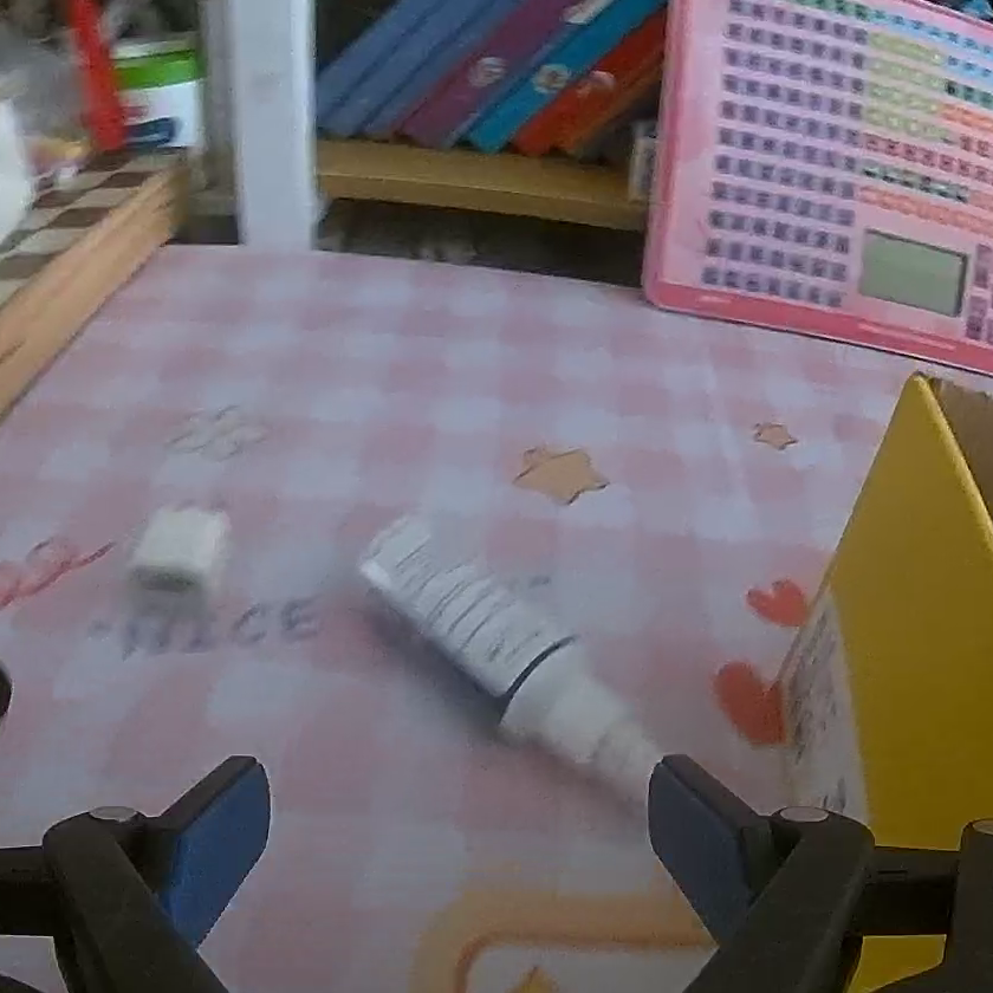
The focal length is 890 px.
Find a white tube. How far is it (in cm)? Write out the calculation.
Location: (526, 663)
Edge pixels: (483, 694), (558, 625)
Span in the image = √((558 − 483)² + (694 − 625)²) = 102 px
Real span ≈ 2.8 cm
Depth = focal length × real span / span in the image = 890 × 2.8 / 102 = 24.4 cm
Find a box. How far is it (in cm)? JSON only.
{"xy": [986, 621], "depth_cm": 14.7}
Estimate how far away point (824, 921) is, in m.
0.069
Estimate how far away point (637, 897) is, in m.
0.222
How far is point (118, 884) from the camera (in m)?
0.075
